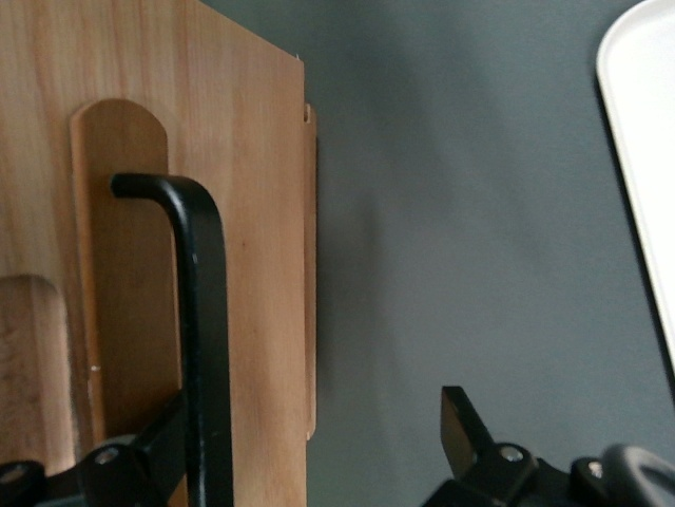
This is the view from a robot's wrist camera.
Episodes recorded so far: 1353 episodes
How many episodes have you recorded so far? 1353 episodes
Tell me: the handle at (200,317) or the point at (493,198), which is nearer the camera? the handle at (200,317)
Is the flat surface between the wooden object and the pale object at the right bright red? No, it is grey
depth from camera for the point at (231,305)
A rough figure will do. 18 centimeters
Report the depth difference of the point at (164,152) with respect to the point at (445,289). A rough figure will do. -23 centimeters
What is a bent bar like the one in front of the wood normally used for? Gripping and pulling
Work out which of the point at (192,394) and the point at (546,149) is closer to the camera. the point at (192,394)
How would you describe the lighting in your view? Rather dim, with soft shadows
